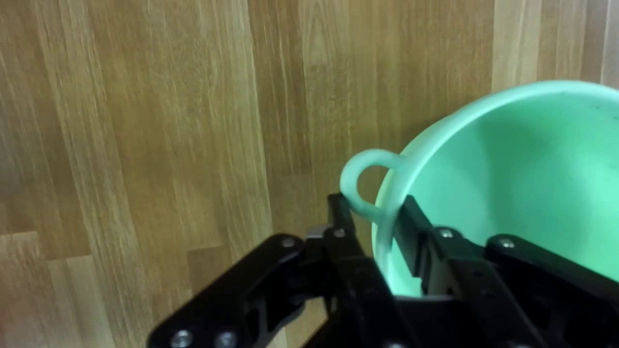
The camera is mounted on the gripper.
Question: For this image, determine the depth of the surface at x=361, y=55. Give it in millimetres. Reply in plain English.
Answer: The surface at x=361, y=55 sits 203 millimeters from the camera.

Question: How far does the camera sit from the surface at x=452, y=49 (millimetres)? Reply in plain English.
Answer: The range from the camera to the surface at x=452, y=49 is 207 millimeters.

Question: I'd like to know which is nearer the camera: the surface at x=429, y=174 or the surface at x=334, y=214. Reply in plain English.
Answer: In the comparison between the surface at x=429, y=174 and the surface at x=334, y=214, the closer to the camera is the surface at x=334, y=214.

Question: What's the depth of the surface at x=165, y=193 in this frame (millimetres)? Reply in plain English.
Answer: The range from the camera to the surface at x=165, y=193 is 211 millimeters.

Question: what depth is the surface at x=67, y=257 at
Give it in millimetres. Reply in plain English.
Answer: From the viewpoint of this photo, the surface at x=67, y=257 is 215 millimeters away.

